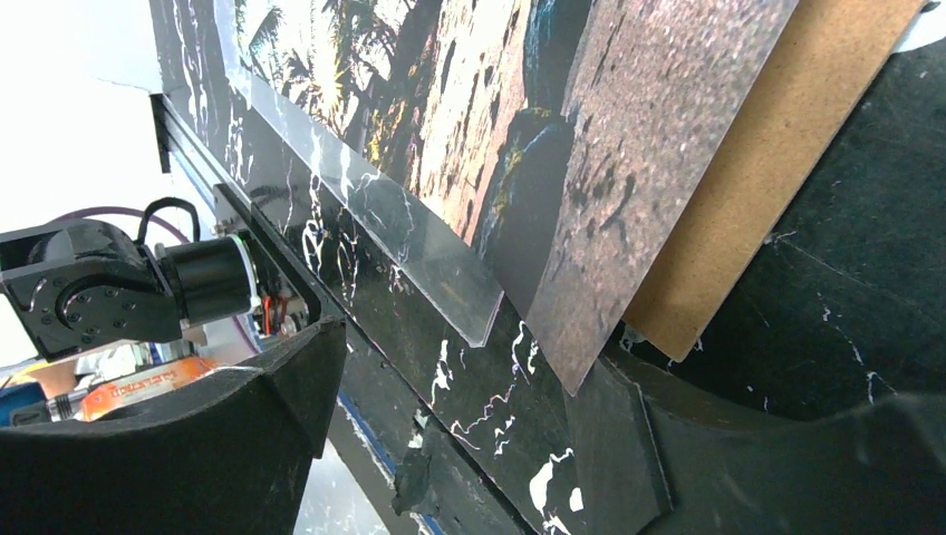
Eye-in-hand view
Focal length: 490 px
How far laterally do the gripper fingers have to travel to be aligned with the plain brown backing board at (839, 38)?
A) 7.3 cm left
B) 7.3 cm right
B)
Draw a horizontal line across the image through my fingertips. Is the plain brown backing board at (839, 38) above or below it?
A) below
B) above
B)
